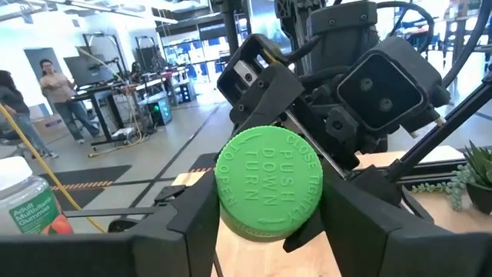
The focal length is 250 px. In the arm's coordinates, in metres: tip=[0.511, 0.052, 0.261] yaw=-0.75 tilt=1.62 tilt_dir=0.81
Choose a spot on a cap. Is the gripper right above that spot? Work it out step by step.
Cap: pixel (269, 181)
Spot straight below the gripper: (271, 184)
Offset right in the image ≈ 0.000 m
Offset up in the image ≈ -0.006 m
Image right, in the arm's axes = (cos(yaw), sin(yaw)) = (cos(-0.75), sin(-0.75)) = (0.732, -0.682)
Image up, in the arm's axes = (-sin(yaw), cos(yaw)) = (0.682, 0.732)
Move = offset right × image right + offset up × image up = 0.000 × (0.732, -0.682) + (-0.006) × (0.682, 0.732) = (-0.004, -0.004) m
Goal = tip + move = (0.511, 0.052) + (-0.004, -0.004) = (0.507, 0.048) m
Distance to move = √((-0.004)² + (-0.004)²) = 0.006 m
Lined up (within 0.02 m)? 0.006 < 0.02, so yes
